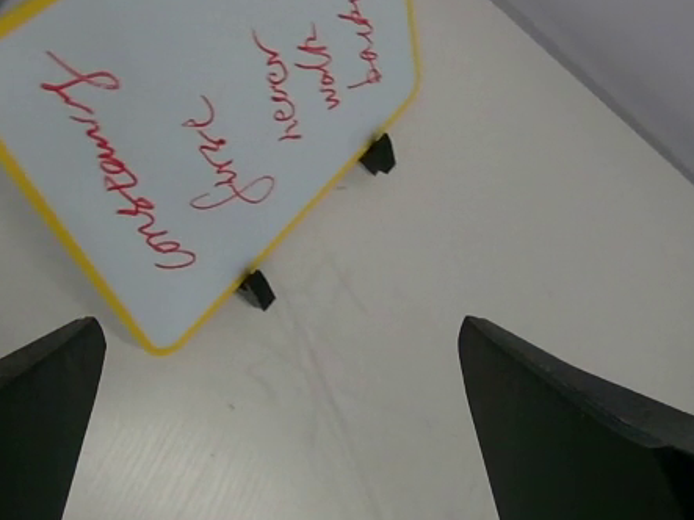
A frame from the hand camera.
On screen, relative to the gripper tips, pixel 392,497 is lower.
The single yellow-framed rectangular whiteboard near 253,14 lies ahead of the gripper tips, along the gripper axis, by 23.8 cm.
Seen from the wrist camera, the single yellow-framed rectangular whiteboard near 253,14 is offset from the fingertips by 1.7 cm left.
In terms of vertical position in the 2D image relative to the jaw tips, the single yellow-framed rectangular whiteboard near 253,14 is further up.
